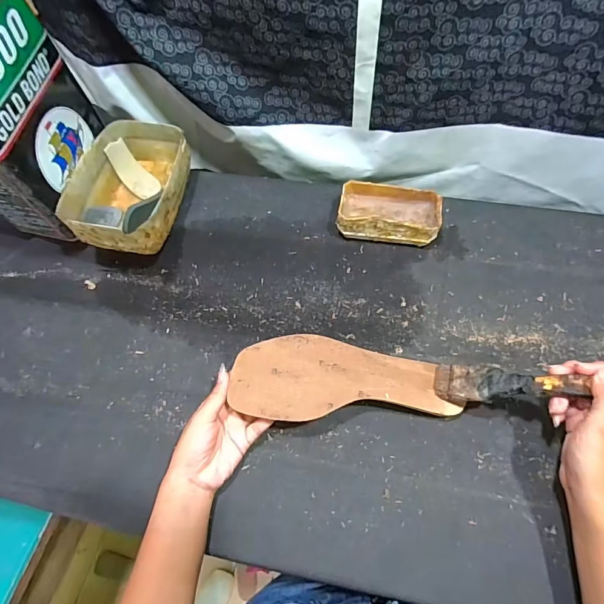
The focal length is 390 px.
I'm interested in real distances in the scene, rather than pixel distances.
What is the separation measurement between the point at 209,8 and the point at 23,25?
0.850 feet

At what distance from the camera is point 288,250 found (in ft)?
1.73

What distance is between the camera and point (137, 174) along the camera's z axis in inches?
22.23

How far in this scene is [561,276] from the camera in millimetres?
488

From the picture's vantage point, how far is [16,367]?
0.46 m

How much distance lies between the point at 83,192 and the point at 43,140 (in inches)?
2.93

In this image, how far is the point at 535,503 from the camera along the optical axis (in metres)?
0.38

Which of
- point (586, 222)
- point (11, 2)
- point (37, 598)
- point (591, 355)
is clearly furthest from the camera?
point (37, 598)

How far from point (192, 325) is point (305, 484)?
0.23 m

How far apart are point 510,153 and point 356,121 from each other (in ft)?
0.94

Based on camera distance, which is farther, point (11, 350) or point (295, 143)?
point (295, 143)

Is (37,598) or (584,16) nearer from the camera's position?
(584,16)

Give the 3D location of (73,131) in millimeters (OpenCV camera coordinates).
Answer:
(-290, -215, 495)

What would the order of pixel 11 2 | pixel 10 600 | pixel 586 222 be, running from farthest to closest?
pixel 10 600 > pixel 586 222 > pixel 11 2

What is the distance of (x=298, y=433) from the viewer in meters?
0.42

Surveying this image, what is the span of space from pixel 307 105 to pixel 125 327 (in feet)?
1.54

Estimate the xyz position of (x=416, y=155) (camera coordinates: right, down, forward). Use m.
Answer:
(0.214, -0.273, 0.729)

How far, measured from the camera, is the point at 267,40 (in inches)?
22.49

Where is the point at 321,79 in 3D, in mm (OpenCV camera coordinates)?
(30, -350, 615)

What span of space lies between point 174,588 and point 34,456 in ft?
0.69

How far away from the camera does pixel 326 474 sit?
15.55 inches

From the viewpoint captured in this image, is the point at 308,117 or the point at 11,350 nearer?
the point at 11,350

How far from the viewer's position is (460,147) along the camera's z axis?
2.339 ft
